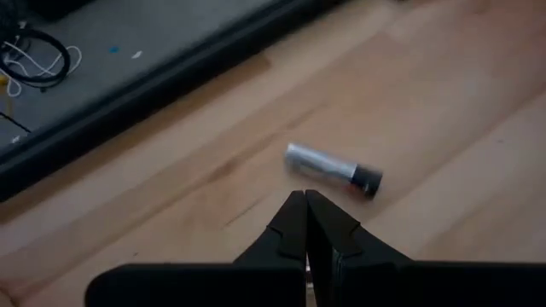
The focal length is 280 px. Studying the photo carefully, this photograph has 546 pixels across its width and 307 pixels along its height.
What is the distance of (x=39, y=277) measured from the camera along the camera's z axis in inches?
5.78

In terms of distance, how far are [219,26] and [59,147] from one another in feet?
0.417

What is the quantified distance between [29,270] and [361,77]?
22.0cm

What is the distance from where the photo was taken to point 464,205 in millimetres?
131

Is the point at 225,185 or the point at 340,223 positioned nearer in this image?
the point at 340,223

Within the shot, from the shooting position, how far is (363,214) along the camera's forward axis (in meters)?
0.137

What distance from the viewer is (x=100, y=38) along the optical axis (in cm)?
158.0

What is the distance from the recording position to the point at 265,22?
18.4cm

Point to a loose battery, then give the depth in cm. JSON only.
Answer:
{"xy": [333, 169], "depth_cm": 13.8}

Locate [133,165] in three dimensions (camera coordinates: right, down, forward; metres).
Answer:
(-0.087, 0.006, 0.169)

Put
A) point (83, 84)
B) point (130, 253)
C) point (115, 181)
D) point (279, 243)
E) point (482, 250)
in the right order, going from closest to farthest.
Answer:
point (279, 243) < point (482, 250) < point (130, 253) < point (115, 181) < point (83, 84)

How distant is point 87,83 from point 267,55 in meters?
1.616

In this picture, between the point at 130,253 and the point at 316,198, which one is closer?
the point at 316,198

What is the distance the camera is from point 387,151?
0.488 ft

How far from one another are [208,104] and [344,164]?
0.097 metres

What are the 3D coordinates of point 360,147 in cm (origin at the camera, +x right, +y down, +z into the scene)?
(4.7, -0.4, 15.2)

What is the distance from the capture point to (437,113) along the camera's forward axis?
6.05 inches

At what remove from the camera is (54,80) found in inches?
57.13
